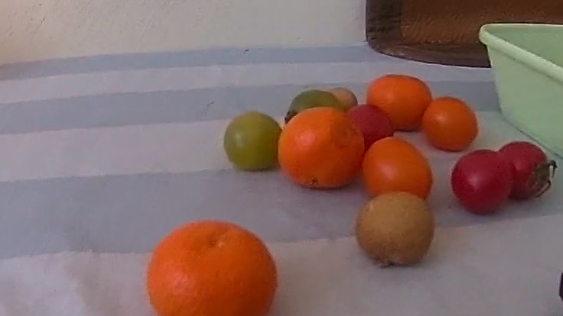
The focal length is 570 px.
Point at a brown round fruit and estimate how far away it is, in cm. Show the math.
Location: (393, 222)
Opposite edges: (394, 192), (394, 264)
Apparent size = 264 − 192 = 72 px
Physical size ≈ 2.7 cm
Distance from the camera = focal length × physical size ÷ apparent size = 570 × 2.7 ÷ 72 = 21.4 cm
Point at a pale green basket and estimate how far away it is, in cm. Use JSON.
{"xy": [559, 77], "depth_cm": 25.4}
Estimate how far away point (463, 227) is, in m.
0.23
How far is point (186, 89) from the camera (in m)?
0.38
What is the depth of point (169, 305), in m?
0.17
